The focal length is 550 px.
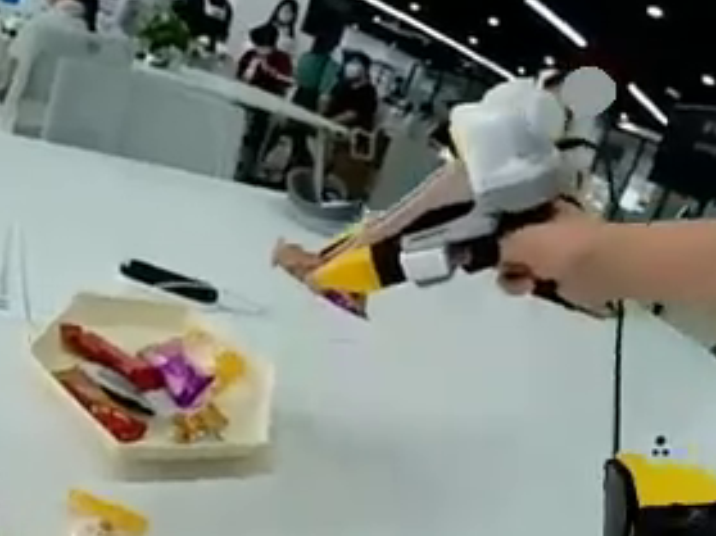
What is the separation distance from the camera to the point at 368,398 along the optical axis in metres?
0.577

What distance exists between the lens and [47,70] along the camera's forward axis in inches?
62.73

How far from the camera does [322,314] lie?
730mm

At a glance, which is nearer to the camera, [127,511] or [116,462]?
[127,511]

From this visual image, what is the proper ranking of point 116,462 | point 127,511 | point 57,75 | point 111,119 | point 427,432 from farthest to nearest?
point 111,119
point 57,75
point 427,432
point 116,462
point 127,511

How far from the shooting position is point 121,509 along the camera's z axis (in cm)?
29.8

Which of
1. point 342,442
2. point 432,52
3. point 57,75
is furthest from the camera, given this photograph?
point 432,52

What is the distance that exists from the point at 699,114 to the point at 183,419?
6.921 ft

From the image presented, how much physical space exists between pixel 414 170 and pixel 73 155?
4253 mm

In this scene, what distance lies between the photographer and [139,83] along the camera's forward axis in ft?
3.453

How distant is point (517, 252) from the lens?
357 mm

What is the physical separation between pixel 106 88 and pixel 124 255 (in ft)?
1.812

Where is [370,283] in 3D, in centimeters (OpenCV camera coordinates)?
(0.9, 1.1, 38.2)

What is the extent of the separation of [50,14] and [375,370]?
6.073 ft

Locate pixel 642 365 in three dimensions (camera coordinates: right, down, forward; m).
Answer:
(0.661, 0.234, 1.123)

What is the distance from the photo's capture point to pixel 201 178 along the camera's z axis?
3.611ft

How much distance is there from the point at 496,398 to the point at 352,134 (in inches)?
156.85

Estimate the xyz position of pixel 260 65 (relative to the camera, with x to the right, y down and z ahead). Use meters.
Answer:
(-0.758, -1.612, 4.073)

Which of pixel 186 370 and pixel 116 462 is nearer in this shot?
pixel 116 462

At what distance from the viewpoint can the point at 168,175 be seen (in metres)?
1.033

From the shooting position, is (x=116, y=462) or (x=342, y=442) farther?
(x=342, y=442)

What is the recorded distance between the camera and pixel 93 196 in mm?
770

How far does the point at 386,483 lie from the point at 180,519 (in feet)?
0.632
